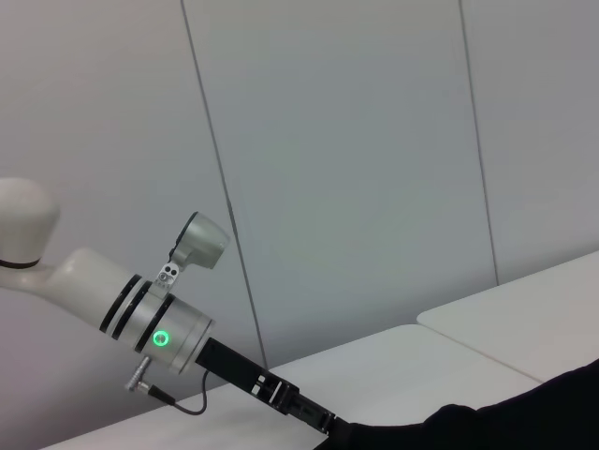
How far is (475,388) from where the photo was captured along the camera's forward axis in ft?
1.989

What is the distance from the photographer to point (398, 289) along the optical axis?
878 millimetres

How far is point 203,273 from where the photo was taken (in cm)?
79.1

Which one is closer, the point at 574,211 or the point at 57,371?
the point at 57,371

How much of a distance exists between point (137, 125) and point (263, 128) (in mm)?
166

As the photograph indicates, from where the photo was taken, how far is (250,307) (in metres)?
0.817

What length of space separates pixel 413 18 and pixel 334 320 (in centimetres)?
45.4

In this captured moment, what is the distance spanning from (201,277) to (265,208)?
5.14 inches

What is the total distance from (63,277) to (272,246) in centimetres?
37.2

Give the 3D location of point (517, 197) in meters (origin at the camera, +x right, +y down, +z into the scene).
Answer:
(0.339, -0.047, 0.912)

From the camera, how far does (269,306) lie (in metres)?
0.824

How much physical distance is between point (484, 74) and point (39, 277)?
68.0 centimetres

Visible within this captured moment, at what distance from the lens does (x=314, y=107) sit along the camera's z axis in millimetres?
798

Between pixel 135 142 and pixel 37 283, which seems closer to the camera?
pixel 37 283

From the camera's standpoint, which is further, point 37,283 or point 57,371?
point 57,371

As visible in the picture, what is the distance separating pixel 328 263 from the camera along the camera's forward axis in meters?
0.840

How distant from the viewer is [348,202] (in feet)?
2.736

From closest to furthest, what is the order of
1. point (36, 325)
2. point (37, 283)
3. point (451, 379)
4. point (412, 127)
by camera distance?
point (37, 283) < point (451, 379) < point (36, 325) < point (412, 127)

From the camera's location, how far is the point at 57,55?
0.700 m

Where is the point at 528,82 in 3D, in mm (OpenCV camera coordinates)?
(345, -222, 884)

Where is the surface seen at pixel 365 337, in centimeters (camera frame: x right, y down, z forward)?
(9.3, 16.9, 87.4)

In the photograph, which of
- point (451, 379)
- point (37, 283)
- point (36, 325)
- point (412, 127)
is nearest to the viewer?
point (37, 283)

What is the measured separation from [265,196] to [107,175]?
0.210 m
